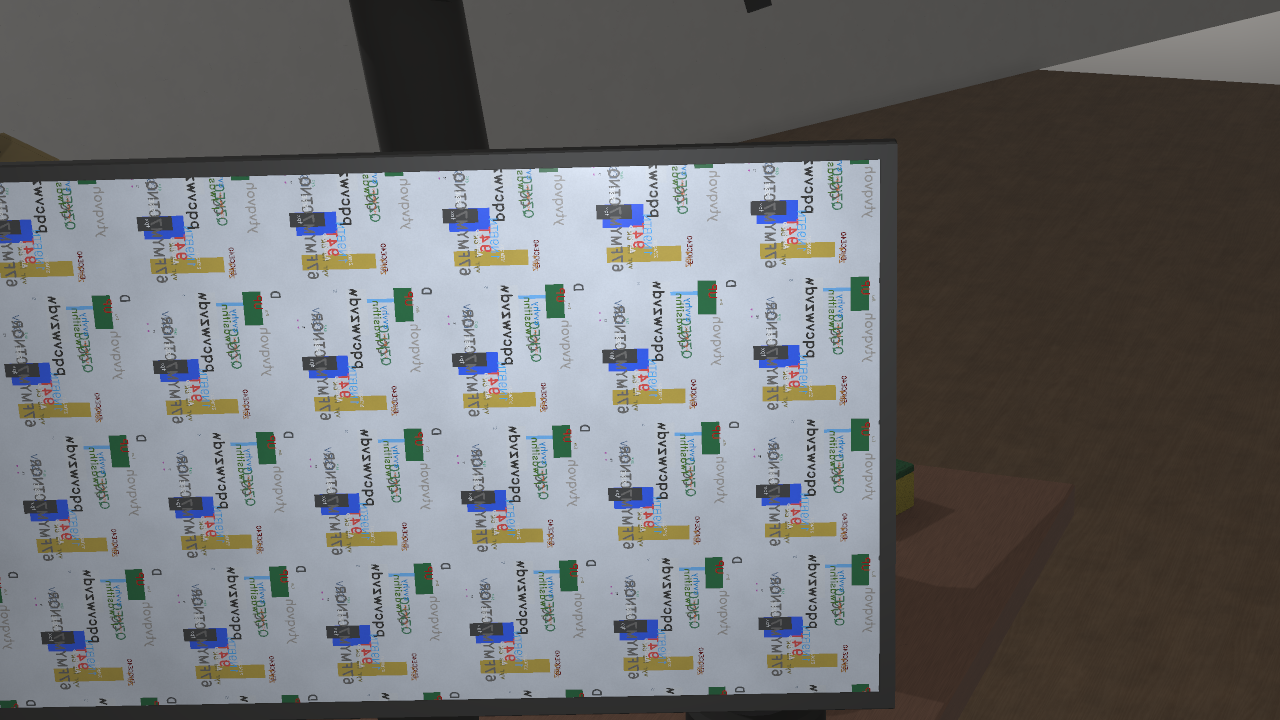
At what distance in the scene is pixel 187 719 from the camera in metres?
1.370

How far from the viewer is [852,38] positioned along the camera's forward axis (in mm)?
5871

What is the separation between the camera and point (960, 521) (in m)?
1.928

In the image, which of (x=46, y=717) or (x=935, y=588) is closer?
(x=46, y=717)

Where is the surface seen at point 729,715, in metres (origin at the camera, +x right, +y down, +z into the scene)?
(0.058, 0.232, 1.576)

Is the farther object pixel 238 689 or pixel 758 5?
pixel 758 5

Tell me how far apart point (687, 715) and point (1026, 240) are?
349.5 centimetres

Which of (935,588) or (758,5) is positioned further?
(758,5)

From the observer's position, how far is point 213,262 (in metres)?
1.272

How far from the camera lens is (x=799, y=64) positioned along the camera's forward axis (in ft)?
18.996

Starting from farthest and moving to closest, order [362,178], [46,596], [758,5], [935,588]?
[758,5]
[935,588]
[46,596]
[362,178]

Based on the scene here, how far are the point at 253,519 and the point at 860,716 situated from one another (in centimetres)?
50.4

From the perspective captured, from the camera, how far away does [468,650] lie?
4.428ft

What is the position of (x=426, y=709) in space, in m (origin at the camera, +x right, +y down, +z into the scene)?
(-0.121, 0.197, 1.364)

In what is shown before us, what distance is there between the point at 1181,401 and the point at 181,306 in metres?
3.072

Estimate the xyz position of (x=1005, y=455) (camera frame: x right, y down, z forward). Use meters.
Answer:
(0.595, 0.155, 3.930)

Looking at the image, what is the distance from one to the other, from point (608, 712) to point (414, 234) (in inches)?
11.79

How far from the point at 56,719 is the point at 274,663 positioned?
132 mm

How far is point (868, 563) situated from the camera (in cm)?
132.5

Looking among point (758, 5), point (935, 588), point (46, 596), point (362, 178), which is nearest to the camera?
point (362, 178)

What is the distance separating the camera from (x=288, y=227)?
1.264 meters

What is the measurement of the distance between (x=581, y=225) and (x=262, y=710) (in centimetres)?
34.2

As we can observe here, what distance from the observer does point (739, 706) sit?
135.9 centimetres
